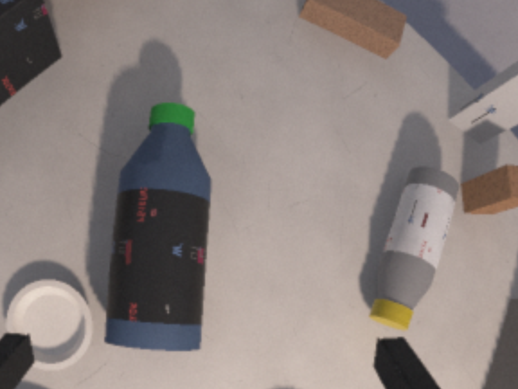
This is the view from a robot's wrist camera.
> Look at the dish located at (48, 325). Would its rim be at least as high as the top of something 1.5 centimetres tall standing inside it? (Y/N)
N.
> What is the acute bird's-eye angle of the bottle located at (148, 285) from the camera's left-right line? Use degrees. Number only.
87
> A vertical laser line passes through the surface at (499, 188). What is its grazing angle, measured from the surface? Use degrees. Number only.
0
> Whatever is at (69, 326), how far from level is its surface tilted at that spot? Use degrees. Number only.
0
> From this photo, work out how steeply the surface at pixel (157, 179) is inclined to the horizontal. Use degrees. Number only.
9
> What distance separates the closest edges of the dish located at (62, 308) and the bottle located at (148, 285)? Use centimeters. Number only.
1.5
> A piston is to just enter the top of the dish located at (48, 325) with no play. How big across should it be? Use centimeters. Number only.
5.1
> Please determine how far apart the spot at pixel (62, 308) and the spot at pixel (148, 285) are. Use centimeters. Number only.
8.5
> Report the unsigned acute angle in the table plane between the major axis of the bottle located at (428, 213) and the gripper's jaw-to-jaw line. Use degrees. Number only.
66
